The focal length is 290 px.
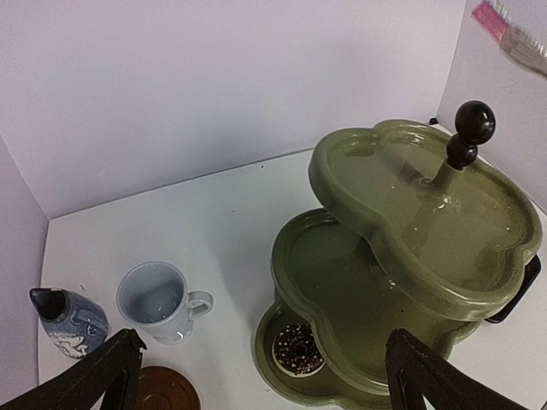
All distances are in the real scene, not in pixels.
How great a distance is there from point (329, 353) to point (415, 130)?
222mm

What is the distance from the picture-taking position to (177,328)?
318 millimetres

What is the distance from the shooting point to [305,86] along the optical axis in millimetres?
579

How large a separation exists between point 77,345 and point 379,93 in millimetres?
808

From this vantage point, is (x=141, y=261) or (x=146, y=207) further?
(x=146, y=207)

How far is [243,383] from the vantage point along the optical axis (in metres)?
0.313

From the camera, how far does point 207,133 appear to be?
1.845 feet

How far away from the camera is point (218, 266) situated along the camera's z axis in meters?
0.444

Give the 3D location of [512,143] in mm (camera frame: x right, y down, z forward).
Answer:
(695, -159, 605)

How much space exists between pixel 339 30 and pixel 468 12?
47.8 cm

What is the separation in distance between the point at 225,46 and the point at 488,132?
0.441 m

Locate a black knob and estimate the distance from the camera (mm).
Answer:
(473, 128), 149 mm

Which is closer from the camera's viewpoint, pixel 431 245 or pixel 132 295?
pixel 431 245

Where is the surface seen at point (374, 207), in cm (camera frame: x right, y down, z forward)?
(7.1, 0.5, 18.0)

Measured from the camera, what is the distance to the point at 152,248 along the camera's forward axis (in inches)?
18.32

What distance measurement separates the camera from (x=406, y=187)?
203mm

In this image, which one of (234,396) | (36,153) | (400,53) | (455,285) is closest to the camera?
(455,285)

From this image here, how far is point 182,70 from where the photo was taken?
459 millimetres
